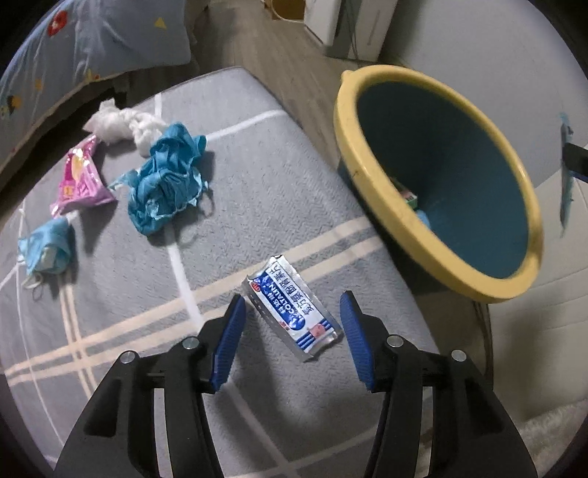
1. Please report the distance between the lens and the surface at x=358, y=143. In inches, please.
5 inches
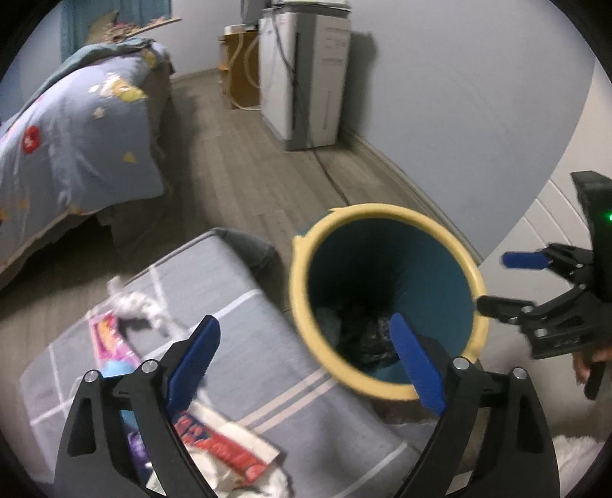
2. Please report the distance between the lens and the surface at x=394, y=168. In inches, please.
29 inches
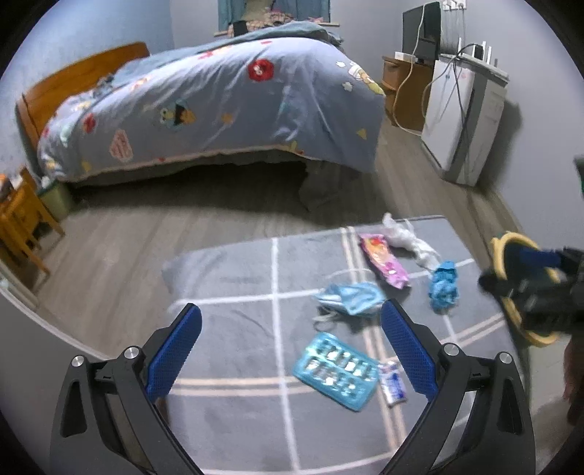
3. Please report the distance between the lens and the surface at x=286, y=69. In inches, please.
19 inches
